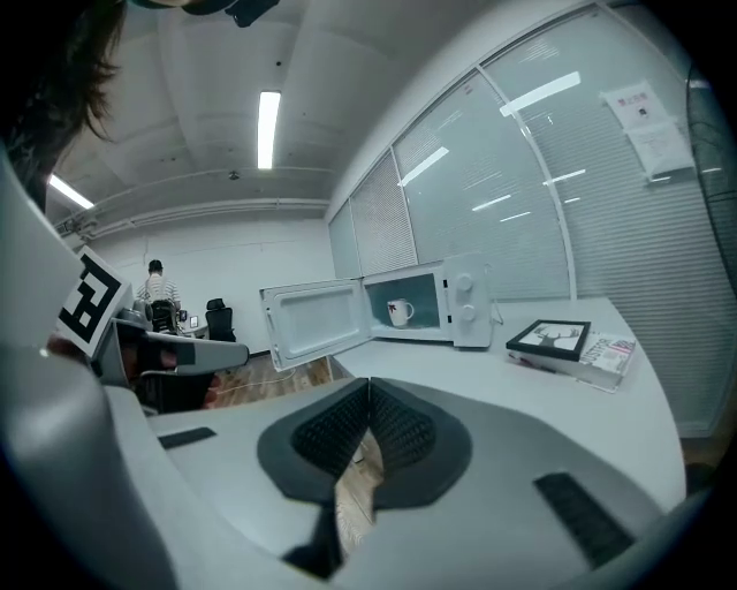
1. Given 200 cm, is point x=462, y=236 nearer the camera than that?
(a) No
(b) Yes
(b) Yes
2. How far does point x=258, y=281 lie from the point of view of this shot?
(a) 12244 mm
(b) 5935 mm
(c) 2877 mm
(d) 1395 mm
(c) 2877 mm
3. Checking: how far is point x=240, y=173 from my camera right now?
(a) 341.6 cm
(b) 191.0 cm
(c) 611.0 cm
(b) 191.0 cm
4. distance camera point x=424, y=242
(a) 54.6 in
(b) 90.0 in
(a) 54.6 in
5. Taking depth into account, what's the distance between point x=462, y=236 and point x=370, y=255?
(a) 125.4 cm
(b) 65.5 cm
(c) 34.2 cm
(a) 125.4 cm
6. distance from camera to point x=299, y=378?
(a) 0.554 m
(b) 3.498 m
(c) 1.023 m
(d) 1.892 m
(d) 1.892 m
